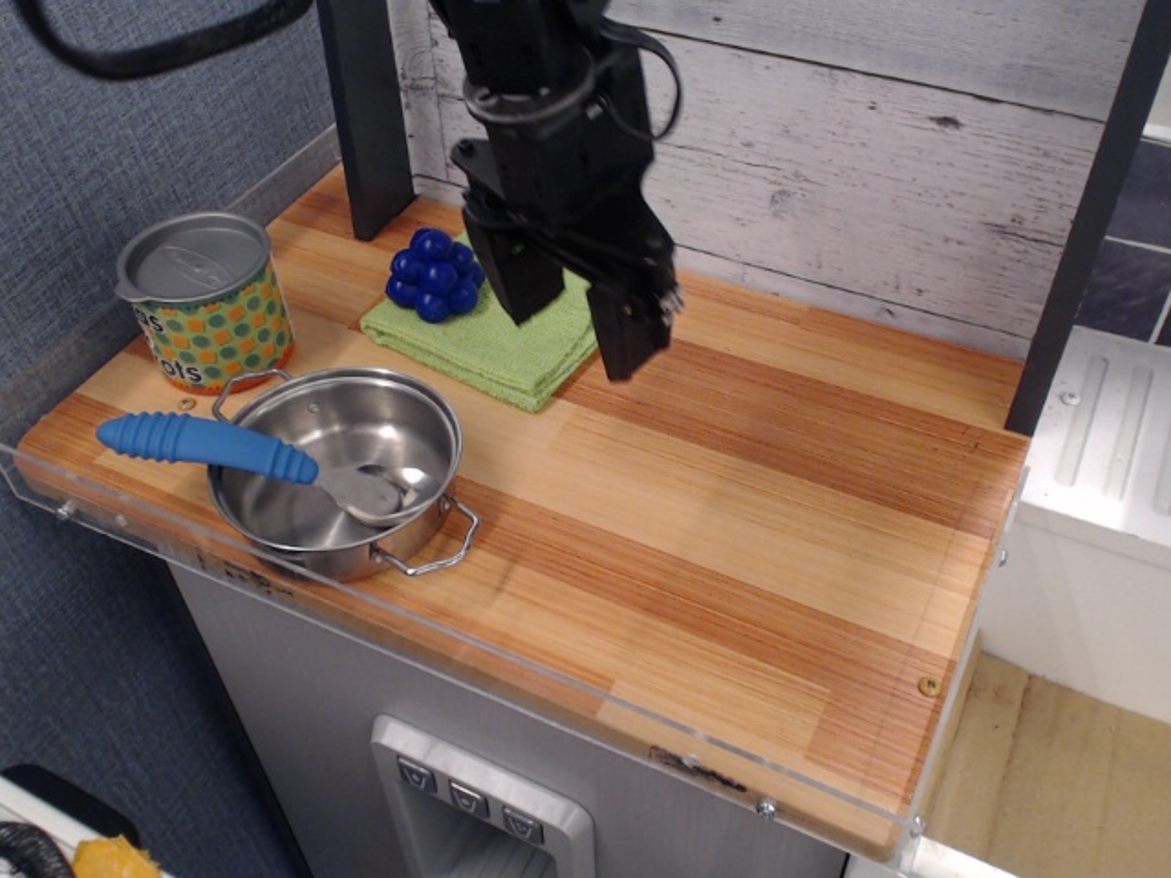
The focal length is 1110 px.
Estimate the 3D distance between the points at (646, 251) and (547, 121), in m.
0.05
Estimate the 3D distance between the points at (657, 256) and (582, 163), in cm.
4.0
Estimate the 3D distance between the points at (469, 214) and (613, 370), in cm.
7.5
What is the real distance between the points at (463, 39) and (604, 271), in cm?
8.7
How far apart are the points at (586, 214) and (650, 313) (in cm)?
3.8
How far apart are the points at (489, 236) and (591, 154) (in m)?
0.06
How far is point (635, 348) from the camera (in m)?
0.39
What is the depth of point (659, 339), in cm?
39.7
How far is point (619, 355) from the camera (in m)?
0.38
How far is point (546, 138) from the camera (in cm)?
33.2
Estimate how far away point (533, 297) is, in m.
0.42
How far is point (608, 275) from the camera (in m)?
0.36
